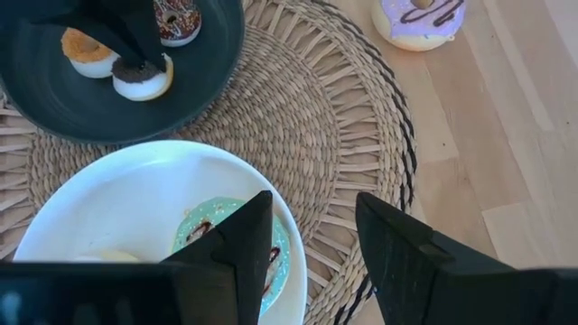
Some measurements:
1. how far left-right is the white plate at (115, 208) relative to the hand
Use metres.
left: 0.143 metres
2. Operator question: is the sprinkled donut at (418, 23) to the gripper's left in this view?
no
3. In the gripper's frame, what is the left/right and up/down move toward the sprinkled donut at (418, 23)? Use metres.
right: 0.102 metres / up: 0.078 metres
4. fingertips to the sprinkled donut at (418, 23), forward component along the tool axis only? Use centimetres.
18.1 centimetres
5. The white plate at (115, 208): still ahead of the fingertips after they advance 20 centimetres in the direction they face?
no
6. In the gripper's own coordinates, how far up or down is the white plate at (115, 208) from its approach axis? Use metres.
down: 0.058 metres
